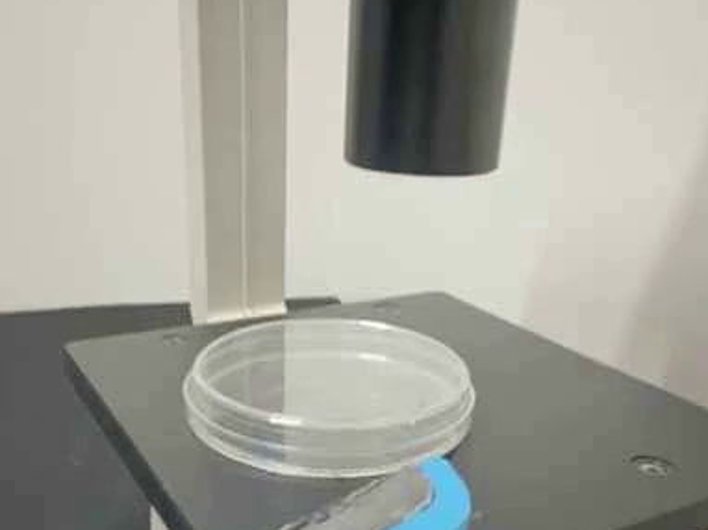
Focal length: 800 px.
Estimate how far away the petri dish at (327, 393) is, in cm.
24.2
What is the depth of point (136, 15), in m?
0.763
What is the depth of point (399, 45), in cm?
20.4
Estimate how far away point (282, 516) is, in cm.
20.0
